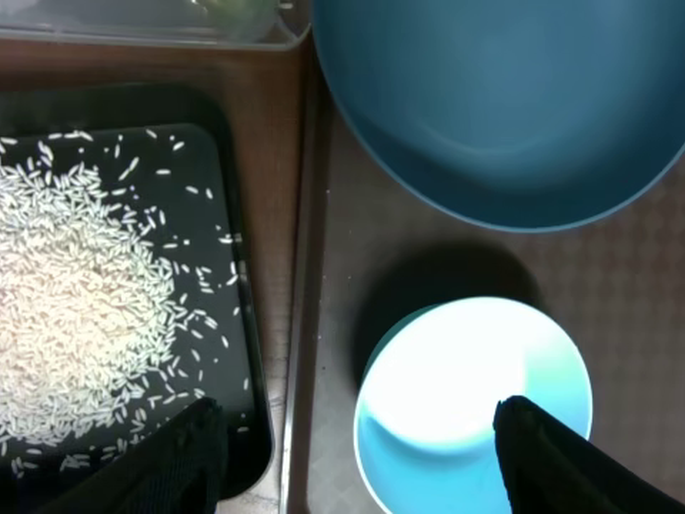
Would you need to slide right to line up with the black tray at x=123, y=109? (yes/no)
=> No
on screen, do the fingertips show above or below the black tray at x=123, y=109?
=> The fingertips appear below the black tray at x=123, y=109 in the image.
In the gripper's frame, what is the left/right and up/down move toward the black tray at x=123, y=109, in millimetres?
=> In gripper coordinates, pointing the fingers straight at the black tray at x=123, y=109 calls for a shift of 113 mm left and 39 mm up.
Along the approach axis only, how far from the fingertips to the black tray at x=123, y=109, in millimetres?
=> In the gripper's forward direction, the gap from the tips to the black tray at x=123, y=109 measures 160 mm.
